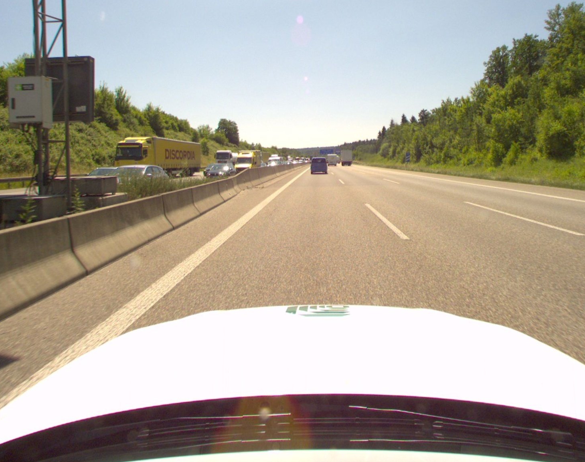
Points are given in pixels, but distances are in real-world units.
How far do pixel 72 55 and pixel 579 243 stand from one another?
924cm

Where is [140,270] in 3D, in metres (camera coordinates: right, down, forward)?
(-2.12, 0.50, 5.82)

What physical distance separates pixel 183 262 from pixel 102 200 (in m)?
2.07

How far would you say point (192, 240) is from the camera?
7.77 meters

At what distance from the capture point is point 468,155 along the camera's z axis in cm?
4053

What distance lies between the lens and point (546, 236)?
7.24 meters

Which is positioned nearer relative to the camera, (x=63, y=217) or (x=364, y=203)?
(x=63, y=217)

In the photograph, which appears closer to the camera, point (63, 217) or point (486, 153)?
point (63, 217)

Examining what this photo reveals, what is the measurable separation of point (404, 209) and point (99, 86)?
7214 cm

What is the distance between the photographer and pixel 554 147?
27.3m

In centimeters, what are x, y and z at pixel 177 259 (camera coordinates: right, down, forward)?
(-178, 39, 643)

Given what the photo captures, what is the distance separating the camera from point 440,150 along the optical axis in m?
52.3

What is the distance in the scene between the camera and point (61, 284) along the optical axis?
509cm

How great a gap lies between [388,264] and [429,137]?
5483cm

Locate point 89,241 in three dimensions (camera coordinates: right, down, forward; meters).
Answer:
(-2.97, 0.10, 6.03)

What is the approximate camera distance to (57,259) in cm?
524

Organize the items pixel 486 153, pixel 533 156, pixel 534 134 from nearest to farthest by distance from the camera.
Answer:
1. pixel 533 156
2. pixel 534 134
3. pixel 486 153

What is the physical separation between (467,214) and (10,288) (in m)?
9.50

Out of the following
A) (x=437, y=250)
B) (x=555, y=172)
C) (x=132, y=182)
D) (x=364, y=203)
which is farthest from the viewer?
(x=555, y=172)

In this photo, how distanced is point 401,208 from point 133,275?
27.5 ft

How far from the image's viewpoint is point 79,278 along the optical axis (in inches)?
217

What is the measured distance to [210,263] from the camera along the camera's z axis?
606 centimetres

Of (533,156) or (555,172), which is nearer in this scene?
(555,172)
